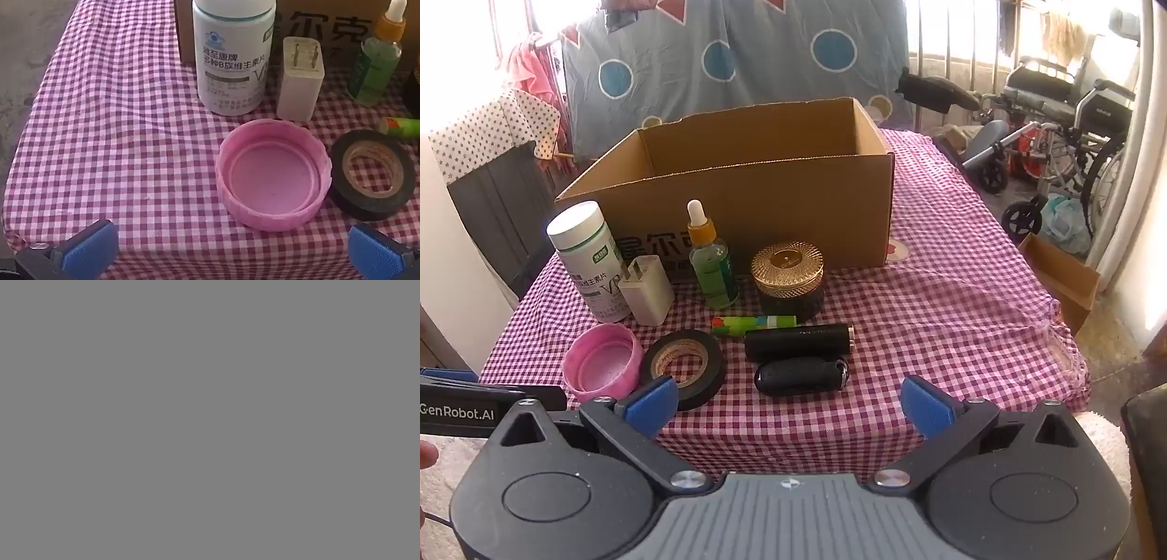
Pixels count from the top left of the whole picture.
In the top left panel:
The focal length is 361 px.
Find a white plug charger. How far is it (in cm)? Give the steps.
Location: (301, 79)
Opposite edges: (281, 78), (322, 82)
Span in the image = √((322 − 281)² + (82 − 78)²) = 41 px
Physical span ≈ 2.7 cm
Distance = focal length × physical span ÷ span in the image = 361 × 2.7 ÷ 41 = 23.8 cm
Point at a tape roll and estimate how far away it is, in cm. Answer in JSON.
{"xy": [373, 180], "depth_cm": 23.5}
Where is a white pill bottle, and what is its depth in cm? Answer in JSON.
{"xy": [234, 36], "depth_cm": 20.3}
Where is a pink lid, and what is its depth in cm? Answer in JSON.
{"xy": [272, 182], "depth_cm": 22.9}
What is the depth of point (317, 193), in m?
0.22
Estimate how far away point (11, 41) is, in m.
1.01
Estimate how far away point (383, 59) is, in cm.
23.8
